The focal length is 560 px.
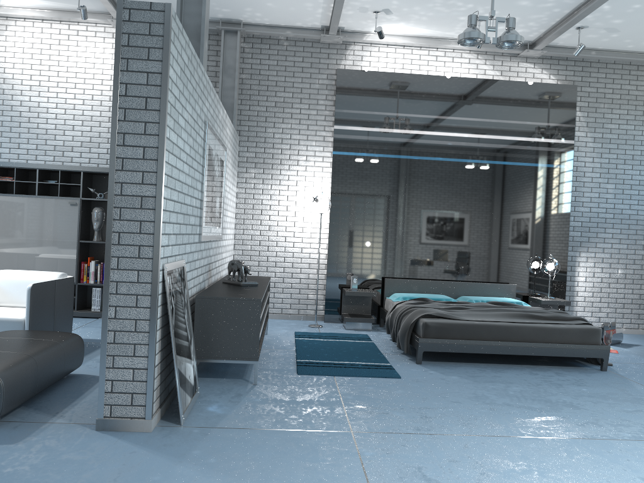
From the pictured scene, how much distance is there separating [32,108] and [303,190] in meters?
3.83

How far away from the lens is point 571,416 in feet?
13.1

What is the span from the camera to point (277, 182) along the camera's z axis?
7771mm

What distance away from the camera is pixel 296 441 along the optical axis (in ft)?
10.6

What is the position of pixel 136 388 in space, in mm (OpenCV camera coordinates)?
(-1085, 857, 3256)

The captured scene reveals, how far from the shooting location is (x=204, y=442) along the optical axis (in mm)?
3143

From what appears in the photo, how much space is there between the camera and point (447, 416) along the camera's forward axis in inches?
151

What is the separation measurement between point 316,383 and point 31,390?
2.05 meters

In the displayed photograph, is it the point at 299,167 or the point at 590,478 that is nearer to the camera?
the point at 590,478

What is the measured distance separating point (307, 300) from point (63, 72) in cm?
457

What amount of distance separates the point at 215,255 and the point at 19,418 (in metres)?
2.71

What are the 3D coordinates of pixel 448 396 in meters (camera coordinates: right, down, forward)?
(0.98, 1.20, 4.33)

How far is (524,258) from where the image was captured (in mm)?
7838

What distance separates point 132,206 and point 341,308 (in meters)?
4.79

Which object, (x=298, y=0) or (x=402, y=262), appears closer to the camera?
(x=298, y=0)

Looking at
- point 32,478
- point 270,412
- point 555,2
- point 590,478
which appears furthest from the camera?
point 555,2

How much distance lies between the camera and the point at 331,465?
2.92 meters

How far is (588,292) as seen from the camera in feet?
26.4

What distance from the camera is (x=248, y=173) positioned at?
25.4 feet

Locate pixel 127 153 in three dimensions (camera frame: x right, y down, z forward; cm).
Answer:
(-113, -51, 323)

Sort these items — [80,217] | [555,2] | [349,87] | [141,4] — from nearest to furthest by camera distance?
1. [141,4]
2. [555,2]
3. [80,217]
4. [349,87]

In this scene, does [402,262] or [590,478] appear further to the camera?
[402,262]

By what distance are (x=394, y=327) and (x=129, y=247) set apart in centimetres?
360
